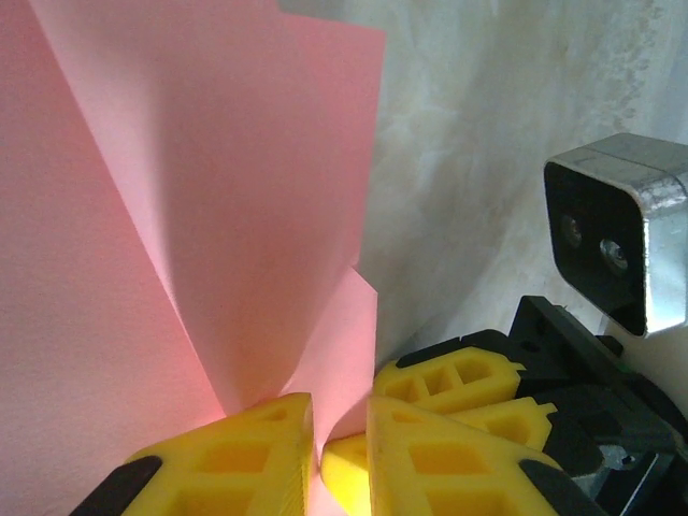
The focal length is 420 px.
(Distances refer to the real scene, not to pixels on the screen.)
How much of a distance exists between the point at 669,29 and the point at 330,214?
0.47 m

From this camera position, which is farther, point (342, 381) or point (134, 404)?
point (342, 381)

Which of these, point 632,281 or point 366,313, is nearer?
point 632,281

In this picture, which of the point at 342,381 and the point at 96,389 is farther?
the point at 342,381

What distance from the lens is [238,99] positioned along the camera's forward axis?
0.08 m

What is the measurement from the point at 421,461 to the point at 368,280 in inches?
2.50

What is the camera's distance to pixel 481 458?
0.07 meters

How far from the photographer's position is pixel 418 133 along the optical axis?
0.13 metres

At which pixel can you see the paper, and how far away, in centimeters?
(214, 194), 8.2 centimeters

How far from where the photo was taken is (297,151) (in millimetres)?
94

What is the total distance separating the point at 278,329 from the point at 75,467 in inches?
1.89

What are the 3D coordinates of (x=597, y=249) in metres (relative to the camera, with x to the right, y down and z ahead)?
(0.067, -0.003, 0.108)

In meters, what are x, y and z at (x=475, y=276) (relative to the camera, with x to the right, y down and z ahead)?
(0.063, 0.007, 0.191)

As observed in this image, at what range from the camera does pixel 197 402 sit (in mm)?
92

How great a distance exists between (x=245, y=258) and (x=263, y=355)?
25 millimetres

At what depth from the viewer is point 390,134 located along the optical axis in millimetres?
119

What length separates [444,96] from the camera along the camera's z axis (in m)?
0.13

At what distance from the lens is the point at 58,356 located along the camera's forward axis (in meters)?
0.07
